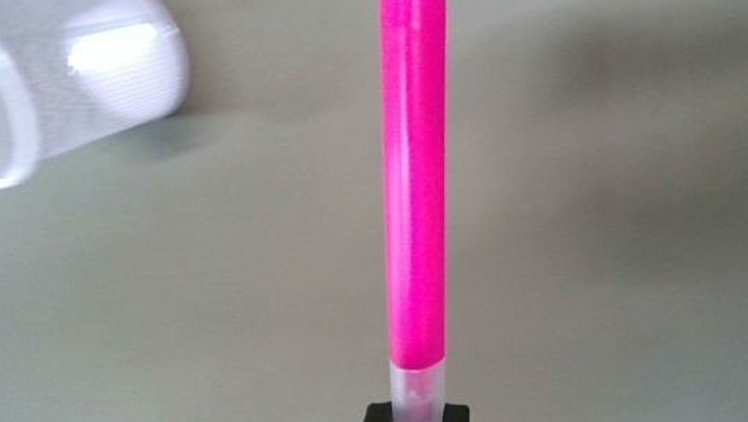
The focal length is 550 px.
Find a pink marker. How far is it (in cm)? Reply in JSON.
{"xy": [413, 3], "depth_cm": 11.1}
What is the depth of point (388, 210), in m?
0.131
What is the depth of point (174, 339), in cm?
41.6
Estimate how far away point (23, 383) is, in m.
0.513
